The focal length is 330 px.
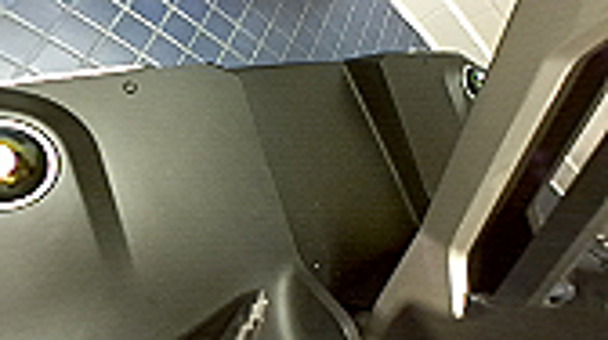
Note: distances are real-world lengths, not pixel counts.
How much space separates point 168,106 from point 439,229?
8.40 inches

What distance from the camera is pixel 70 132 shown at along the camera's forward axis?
0.209m

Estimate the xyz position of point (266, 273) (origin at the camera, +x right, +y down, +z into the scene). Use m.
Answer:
(-0.027, 0.075, 0.258)

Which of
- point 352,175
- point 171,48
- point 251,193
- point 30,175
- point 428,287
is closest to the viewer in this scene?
point 30,175

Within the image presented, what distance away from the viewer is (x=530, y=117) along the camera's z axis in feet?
0.495

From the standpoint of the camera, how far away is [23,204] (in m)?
0.185

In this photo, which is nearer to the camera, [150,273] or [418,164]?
[150,273]

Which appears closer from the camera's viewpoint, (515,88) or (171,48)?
(515,88)

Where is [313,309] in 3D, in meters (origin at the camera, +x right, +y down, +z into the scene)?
(0.011, 0.101, 0.250)

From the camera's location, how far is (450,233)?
0.196 metres

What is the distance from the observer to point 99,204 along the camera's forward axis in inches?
8.26

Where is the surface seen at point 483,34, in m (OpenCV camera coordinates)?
(0.475, -0.375, 0.833)

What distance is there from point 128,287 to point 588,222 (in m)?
0.289

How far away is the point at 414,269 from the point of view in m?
0.220

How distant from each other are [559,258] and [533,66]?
0.135 meters

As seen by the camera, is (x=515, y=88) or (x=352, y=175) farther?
(x=352, y=175)

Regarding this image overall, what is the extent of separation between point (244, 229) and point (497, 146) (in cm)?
18.2

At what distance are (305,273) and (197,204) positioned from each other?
0.104 m

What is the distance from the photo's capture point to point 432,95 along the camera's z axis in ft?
1.398

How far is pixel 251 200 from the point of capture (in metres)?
0.267

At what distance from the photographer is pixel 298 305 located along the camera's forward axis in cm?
25.4

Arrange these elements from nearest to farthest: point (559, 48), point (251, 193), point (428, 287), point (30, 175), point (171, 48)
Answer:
point (559, 48)
point (30, 175)
point (428, 287)
point (251, 193)
point (171, 48)

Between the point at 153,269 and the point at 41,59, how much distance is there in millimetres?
394
